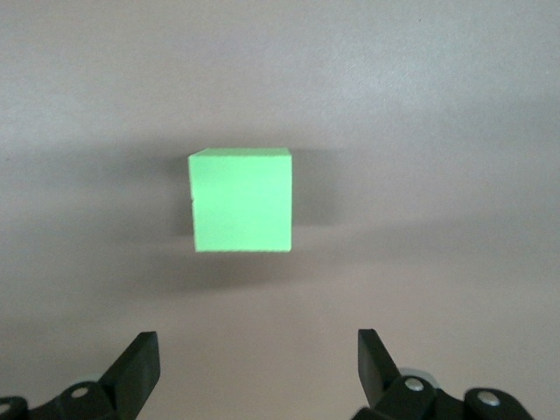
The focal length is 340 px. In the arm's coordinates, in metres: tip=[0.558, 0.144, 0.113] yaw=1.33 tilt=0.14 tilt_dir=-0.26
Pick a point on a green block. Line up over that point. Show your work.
Green block: at (240, 185)
Spot straight below the gripper: (267, 246)
Offset right in the picture: about -0.013 m
Offset up in the picture: about 0.062 m
Picture right, in the arm's axes = (cos(yaw), sin(yaw)) = (cos(1.33), sin(1.33)) = (0.238, 0.971)
Picture up, in the arm's axes = (-sin(yaw), cos(yaw)) = (-0.971, 0.238)
Move = offset right * picture right + offset up * picture up = -0.013 * (0.238, 0.971) + 0.062 * (-0.971, 0.238) = (-0.063, 0.002) m
Target = tip + move = (0.558, 0.144) + (-0.063, 0.002) = (0.495, 0.146) m
Distance to move = sqrt((-0.063)^2 + 0.002^2) = 0.063 m
Already lined up (within 0.02 m)? 0.063 >= 0.02, so no
